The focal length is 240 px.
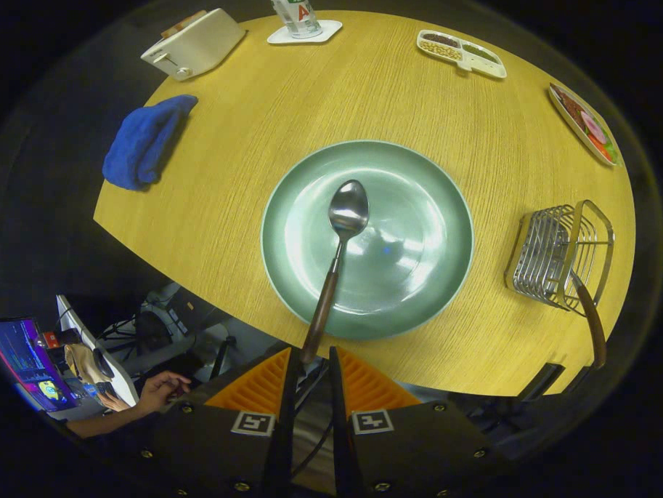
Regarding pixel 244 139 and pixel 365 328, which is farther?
pixel 244 139

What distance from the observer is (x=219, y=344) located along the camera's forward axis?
3.387 ft

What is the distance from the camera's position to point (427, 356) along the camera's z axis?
0.219 m

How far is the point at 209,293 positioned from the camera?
0.894 ft

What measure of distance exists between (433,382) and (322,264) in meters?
0.203

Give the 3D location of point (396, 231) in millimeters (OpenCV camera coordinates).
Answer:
(64, -20, 231)

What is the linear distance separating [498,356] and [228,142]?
47.1 centimetres

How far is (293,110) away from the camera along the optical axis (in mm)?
264

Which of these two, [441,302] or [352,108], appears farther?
[352,108]

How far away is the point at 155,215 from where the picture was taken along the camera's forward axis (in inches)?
11.94

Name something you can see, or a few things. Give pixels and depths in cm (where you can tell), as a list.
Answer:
- round green plate (428, 278): 22.1 cm
- counter (253, 153): 27.1 cm
- towel (144, 142): 23.5 cm
- wire cutlery holder (555, 260)
- wooden-handled steel spoon (340, 245): 23.2 cm

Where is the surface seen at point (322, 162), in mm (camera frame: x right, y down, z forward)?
(-9, -103, 233)

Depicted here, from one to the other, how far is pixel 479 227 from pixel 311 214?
0.594 ft

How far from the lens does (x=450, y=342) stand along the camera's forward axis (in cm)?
21.5

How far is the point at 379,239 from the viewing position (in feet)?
0.765

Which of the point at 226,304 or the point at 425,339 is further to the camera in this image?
the point at 226,304

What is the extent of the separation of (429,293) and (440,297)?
1.3 centimetres

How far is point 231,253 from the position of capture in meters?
0.268
